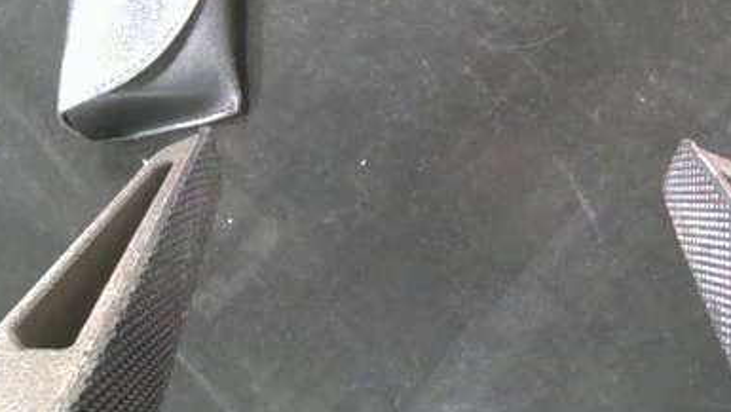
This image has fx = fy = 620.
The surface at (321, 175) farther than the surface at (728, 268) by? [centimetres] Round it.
15

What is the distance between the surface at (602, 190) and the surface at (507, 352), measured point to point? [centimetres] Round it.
7

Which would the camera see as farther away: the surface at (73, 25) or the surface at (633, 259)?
surface at (73, 25)

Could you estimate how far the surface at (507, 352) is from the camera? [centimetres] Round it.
22

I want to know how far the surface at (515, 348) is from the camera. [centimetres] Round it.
22

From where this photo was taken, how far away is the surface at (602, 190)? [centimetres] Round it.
22

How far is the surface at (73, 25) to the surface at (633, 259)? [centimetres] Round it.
23

